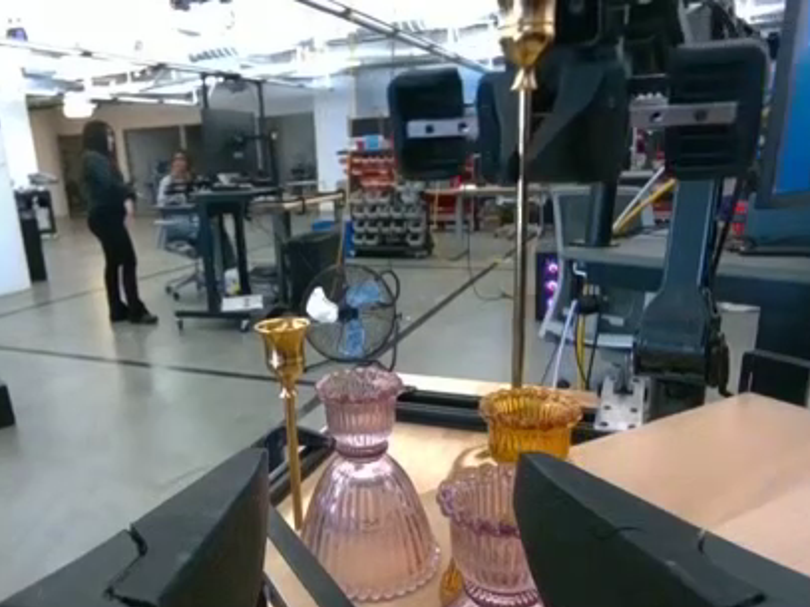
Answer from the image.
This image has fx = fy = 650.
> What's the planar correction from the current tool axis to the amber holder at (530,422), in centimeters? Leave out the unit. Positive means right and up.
(+6.2, -4.7)
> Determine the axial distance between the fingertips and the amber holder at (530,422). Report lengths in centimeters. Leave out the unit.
12.2
